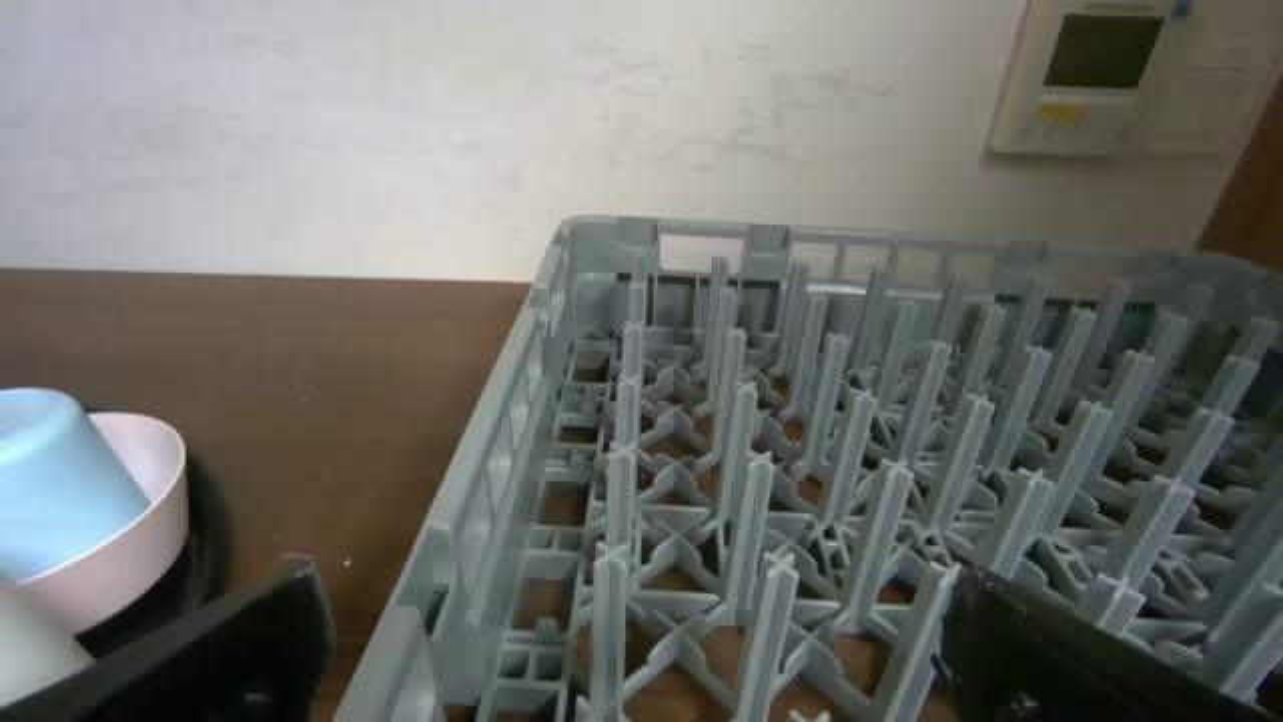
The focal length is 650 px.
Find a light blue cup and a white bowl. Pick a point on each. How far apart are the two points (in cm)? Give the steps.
Light blue cup: at (73, 500), depth ≈ 26.1 cm
White bowl: at (95, 584), depth ≈ 26.3 cm
Offset across the image ≈ 3.6 cm
Depth offset = 26.3 - 26.1 = 0.2 cm
Total distance = sqrt(offset across the image^2 + depth offset^2) = sqrt(3.6^2 + 0.2^2) = 3.6 cm
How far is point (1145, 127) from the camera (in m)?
0.565
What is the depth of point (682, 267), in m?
0.509
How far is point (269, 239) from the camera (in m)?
0.601
